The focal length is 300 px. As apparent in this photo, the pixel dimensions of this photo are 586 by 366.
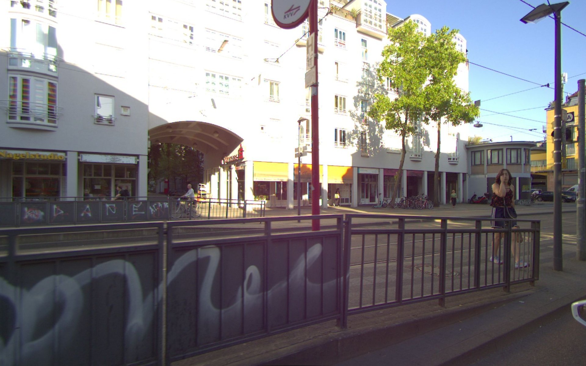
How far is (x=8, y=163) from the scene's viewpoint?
669 inches

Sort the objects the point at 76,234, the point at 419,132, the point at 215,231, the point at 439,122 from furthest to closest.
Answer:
the point at 439,122 > the point at 419,132 > the point at 215,231 > the point at 76,234

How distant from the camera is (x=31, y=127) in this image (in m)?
15.0

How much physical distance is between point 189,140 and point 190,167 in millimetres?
5327

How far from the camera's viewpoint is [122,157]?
17414 mm

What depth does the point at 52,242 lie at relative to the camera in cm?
789

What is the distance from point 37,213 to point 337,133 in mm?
20989

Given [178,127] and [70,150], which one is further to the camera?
[178,127]

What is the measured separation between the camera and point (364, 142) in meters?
27.5

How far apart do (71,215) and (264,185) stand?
16819mm

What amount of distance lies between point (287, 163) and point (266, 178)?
2.13 metres

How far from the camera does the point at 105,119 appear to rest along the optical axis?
55.1 feet

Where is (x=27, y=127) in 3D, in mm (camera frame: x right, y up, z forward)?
(-13268, 2751, 14907)

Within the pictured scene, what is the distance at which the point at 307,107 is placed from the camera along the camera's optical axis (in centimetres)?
274

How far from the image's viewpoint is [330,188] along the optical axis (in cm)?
2900

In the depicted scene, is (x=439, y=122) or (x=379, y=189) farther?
(x=439, y=122)

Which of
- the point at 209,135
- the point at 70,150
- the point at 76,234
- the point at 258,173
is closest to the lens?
the point at 76,234

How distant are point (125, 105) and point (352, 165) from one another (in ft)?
57.9

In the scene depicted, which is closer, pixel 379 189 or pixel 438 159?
pixel 379 189

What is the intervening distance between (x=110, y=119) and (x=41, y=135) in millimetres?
3248

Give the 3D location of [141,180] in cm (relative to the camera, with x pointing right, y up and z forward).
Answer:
(-911, 29, 1779)

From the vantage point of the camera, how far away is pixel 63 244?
26.0 feet

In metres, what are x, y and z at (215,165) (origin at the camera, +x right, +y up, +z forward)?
(-7.35, 1.74, 27.48)
